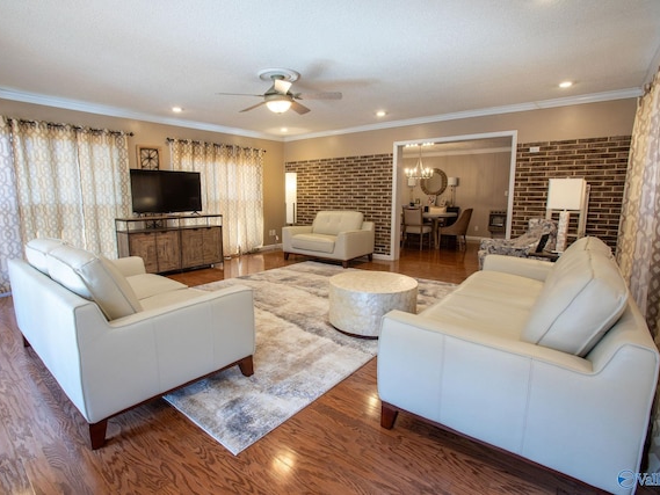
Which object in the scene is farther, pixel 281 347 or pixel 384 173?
pixel 384 173

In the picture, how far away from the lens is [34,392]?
1.97m

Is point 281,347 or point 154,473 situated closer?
point 154,473

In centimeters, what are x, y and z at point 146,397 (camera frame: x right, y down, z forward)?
(-93, 75, 168)

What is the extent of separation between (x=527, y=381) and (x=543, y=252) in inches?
130

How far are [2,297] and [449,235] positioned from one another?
7689 mm

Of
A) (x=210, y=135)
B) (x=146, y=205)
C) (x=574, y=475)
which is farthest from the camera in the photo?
(x=210, y=135)

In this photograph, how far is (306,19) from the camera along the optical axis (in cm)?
228

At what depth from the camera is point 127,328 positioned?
1554mm

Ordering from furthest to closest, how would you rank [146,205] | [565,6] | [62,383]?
1. [146,205]
2. [565,6]
3. [62,383]

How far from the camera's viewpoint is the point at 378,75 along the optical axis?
3.41 metres

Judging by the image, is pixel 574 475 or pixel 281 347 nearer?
pixel 574 475

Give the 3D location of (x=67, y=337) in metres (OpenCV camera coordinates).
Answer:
(-1.17, 0.40, 1.46)

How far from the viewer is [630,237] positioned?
10.2 feet

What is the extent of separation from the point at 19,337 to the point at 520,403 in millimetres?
3573

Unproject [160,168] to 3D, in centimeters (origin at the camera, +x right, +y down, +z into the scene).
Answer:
(-268, -124, 526)

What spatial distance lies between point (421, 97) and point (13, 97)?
15.8ft

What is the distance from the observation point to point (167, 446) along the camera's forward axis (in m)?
1.57

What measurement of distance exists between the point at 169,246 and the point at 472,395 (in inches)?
179

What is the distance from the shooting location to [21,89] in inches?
146

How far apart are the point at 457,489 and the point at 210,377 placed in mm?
1498

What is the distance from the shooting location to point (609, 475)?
1225 mm

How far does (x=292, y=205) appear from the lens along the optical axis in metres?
6.49
